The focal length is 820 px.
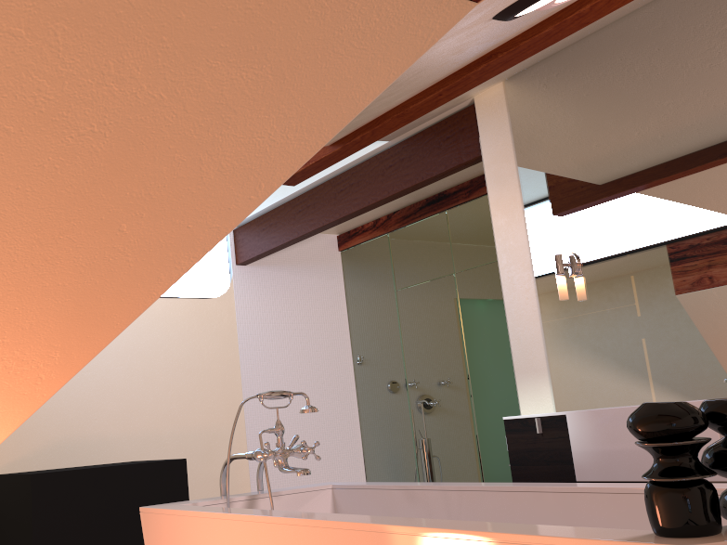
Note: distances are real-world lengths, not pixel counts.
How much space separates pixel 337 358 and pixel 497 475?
71.4 inches

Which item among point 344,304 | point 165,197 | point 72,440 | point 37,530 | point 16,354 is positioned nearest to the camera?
point 165,197

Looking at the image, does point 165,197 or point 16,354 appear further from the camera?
point 16,354

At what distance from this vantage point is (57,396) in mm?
5402

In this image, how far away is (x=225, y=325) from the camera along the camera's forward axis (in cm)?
628

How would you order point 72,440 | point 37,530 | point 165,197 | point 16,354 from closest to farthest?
point 165,197, point 16,354, point 37,530, point 72,440

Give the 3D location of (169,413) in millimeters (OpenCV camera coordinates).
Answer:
(-1398, 1017, 5848)

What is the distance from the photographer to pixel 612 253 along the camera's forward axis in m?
3.63

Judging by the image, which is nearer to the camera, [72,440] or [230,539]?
[230,539]

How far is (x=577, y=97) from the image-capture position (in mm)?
3845

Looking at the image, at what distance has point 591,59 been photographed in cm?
380

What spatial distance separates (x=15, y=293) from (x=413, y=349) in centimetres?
491

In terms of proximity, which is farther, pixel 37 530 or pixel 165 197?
pixel 37 530

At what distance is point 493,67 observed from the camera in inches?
114

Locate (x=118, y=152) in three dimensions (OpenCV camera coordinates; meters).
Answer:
(-0.41, -0.20, 1.37)

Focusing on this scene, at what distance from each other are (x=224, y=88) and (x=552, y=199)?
2790 millimetres

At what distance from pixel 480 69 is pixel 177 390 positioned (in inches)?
151

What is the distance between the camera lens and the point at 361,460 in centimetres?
674

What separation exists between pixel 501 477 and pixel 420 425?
2.85 ft

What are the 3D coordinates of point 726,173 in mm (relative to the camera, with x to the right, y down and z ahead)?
(1396, -381, 3236)

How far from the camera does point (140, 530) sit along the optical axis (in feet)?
14.6

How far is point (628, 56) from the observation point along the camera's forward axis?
12.0ft

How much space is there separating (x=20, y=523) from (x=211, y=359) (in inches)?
82.1
